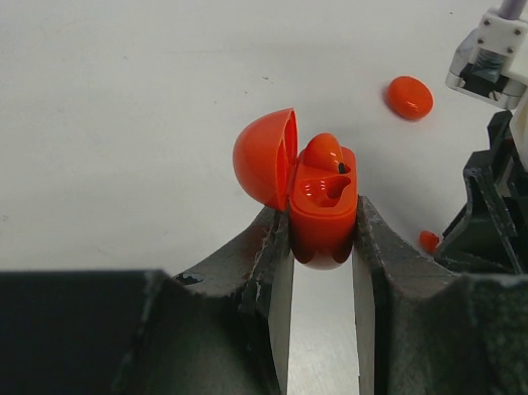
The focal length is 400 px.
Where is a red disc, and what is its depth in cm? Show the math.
Location: (410, 99)
Edge pixels: (392, 81), (426, 115)
Size in pixels = sqrt((426 - 392)^2 + (115 - 81)^2) = 48 px
True size ≈ 4.7 cm
Depth = focal length * true size / size in pixels = 400 * 4.7 / 48 = 39.2 cm
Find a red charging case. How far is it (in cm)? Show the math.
Location: (309, 183)
Edge pixels: (259, 118), (351, 241)
Size in pixels = sqrt((351 - 259)^2 + (241 - 118)^2) = 154 px
True size ≈ 4.9 cm
Depth = focal length * true size / size in pixels = 400 * 4.9 / 154 = 12.7 cm
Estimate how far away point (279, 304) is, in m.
0.098
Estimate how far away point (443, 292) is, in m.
0.040
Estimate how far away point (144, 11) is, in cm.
34.4
